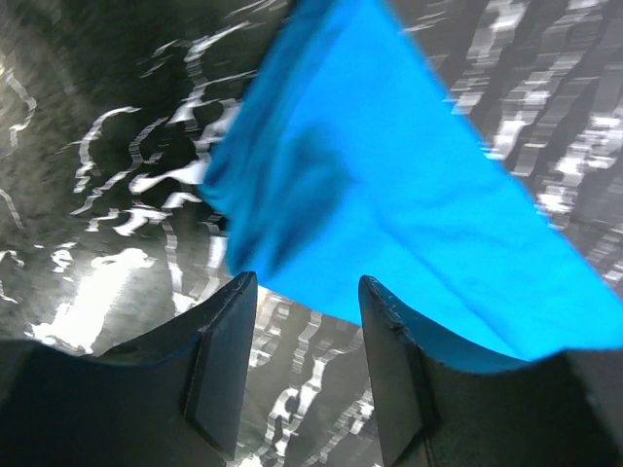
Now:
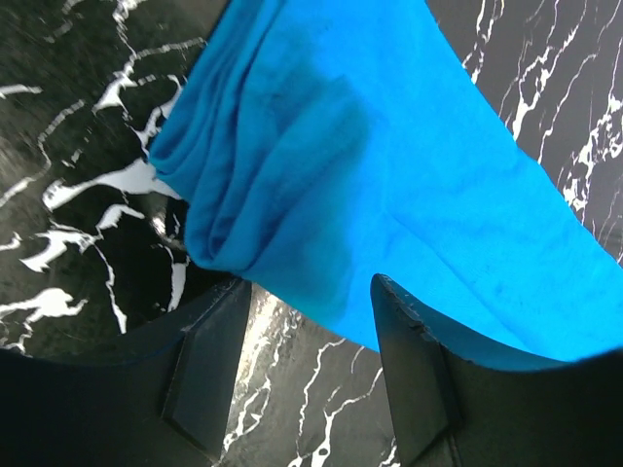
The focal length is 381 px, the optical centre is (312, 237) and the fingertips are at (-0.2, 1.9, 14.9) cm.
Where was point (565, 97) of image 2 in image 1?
[564, 114]
